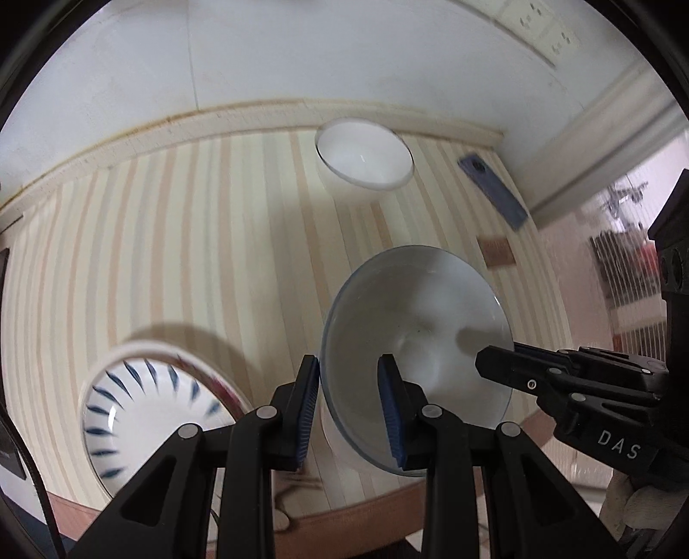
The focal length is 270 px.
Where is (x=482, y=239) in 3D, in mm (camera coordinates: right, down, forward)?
(193, -74, 333)

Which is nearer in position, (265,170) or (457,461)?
(457,461)

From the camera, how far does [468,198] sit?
350 millimetres

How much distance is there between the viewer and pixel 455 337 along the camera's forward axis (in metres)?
0.158

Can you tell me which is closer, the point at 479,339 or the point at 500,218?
the point at 479,339

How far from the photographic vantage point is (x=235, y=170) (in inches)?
10.62

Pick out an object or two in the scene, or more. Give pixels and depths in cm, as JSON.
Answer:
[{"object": "blue phone", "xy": [493, 191], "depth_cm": 36.6}, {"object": "plain white bowl", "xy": [364, 157], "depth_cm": 31.1}]

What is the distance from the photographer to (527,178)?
1.299 feet

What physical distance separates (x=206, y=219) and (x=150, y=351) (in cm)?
14.8

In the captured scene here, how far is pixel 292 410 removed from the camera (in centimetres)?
7.8

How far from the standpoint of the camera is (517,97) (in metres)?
0.285

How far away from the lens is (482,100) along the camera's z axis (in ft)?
0.991

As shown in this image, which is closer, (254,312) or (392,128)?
(254,312)

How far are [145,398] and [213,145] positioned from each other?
11.96 inches

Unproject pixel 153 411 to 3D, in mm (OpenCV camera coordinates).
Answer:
(-182, 114, 182)

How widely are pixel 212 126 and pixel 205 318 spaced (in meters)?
0.243

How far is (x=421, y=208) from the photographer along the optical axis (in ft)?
1.044

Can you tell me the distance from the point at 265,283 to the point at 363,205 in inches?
5.65
